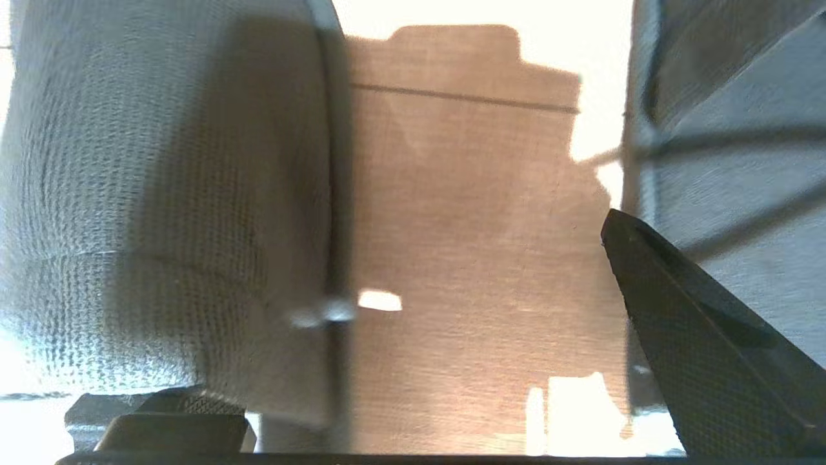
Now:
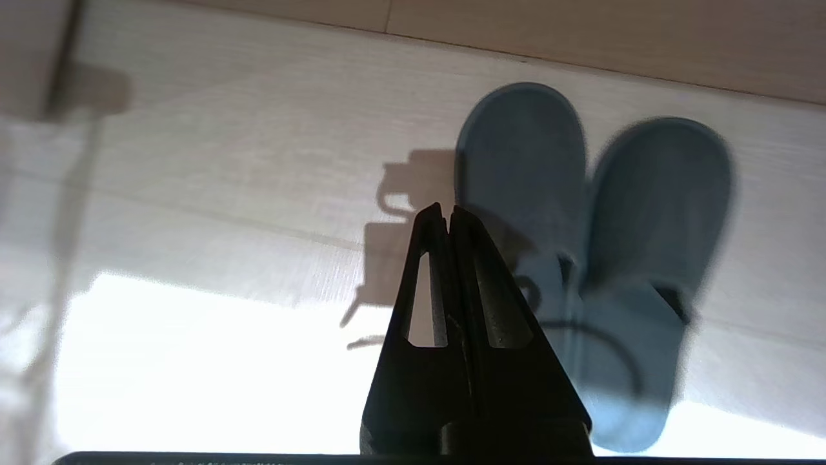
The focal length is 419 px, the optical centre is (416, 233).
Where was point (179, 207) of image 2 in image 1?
out of view
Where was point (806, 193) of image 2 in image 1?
out of view
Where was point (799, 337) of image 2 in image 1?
out of view
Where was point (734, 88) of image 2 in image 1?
out of view
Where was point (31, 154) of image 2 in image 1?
out of view
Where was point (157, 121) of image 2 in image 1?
out of view
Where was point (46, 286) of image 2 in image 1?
out of view
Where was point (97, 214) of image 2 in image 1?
out of view
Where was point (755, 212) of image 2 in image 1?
out of view
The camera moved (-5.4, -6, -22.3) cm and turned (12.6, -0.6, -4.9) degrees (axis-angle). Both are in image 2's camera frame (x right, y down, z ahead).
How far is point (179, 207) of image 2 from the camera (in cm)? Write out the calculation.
Same point in image 1: out of view, so can't triangulate
Estimated depth ≈ 38.5 cm
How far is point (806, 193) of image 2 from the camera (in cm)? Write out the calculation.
Same point in image 1: out of view, so can't triangulate
Estimated depth ≈ 33.4 cm
